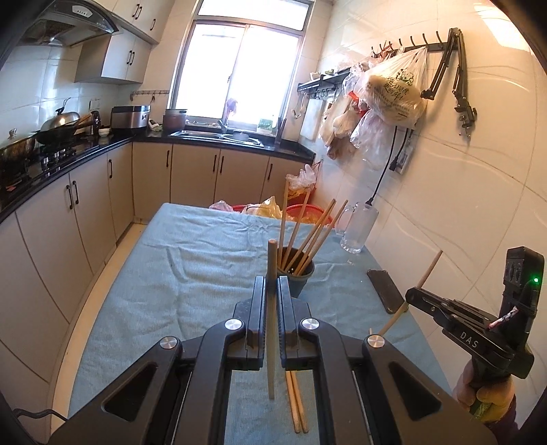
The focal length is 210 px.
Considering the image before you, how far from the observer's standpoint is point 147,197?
4.927ft

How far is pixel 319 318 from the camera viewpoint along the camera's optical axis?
1.274ft

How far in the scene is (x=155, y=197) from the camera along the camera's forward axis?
1.51 m

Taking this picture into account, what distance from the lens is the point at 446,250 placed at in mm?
456

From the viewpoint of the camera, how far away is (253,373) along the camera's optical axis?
0.856 feet

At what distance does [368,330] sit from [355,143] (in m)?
0.70

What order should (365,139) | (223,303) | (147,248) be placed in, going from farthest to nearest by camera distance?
1. (365,139)
2. (147,248)
3. (223,303)

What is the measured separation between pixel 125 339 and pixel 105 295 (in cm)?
107.8

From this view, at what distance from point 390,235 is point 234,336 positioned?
79.3 cm

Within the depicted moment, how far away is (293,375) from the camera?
0.27m

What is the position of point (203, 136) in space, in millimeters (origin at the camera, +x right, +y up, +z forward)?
(-529, 709, 1461)

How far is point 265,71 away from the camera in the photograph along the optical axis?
5.341ft

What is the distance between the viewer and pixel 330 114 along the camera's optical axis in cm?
117.6

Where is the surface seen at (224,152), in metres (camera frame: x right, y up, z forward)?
(-0.344, 0.544, 1.424)

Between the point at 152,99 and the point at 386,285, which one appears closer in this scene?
the point at 386,285

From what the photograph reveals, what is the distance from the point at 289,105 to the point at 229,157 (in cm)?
85.5

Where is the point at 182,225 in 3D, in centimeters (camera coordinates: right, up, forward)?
(-24.6, 0.7, 54.6)

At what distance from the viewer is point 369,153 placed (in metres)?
0.75

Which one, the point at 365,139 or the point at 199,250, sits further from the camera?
the point at 365,139

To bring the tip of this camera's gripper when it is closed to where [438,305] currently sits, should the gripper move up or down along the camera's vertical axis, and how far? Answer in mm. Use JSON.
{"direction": "down", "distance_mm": 42}

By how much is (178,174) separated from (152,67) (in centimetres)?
120.8

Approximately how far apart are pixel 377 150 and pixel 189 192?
1341mm

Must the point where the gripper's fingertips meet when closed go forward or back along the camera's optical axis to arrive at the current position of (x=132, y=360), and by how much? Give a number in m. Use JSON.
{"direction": "forward", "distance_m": 0.081}

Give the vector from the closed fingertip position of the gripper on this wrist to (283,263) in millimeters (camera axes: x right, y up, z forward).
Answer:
(22, -31, 260)

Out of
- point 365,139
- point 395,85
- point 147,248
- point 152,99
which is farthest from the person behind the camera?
point 152,99

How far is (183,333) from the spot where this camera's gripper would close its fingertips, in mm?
252
